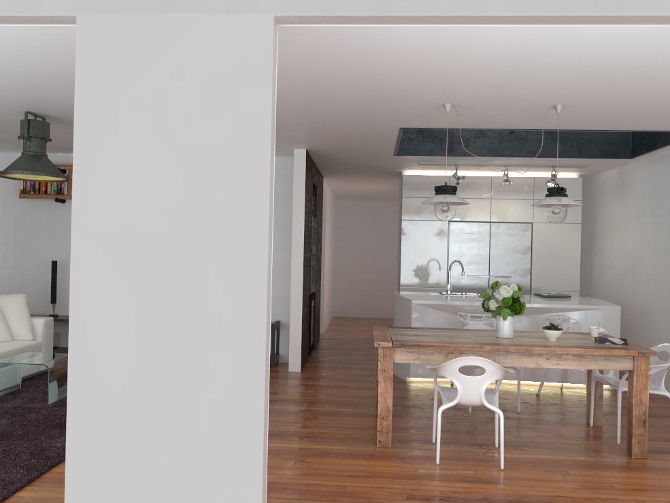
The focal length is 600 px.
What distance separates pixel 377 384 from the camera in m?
4.99

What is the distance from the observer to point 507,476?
370cm

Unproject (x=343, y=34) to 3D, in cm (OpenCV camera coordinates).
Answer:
(4, -116, 322)

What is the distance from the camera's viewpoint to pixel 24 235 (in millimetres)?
7549

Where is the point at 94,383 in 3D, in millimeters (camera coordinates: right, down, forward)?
(-951, 522, 2382)

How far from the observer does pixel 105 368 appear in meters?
2.38

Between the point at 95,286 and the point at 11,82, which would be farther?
the point at 11,82

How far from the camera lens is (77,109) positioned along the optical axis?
94.2 inches

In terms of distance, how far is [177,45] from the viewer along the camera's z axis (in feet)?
7.78

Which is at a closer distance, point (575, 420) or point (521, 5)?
point (521, 5)

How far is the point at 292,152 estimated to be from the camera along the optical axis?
7006mm

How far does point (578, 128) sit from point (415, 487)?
3.54 m

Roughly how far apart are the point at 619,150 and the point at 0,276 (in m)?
7.61

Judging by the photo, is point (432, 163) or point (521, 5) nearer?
point (521, 5)

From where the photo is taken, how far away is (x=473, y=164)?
24.6ft

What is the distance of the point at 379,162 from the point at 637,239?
10.4 ft

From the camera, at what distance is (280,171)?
7.36 meters

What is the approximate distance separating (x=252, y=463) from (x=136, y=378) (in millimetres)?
567

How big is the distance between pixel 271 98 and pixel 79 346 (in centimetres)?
124

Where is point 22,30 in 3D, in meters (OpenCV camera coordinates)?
(-1.69, -1.20, 3.27)

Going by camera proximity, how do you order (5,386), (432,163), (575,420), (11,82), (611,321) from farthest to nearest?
(432,163)
(611,321)
(5,386)
(575,420)
(11,82)

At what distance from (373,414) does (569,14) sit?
362 centimetres

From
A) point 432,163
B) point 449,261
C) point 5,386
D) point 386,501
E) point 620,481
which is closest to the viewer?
point 386,501
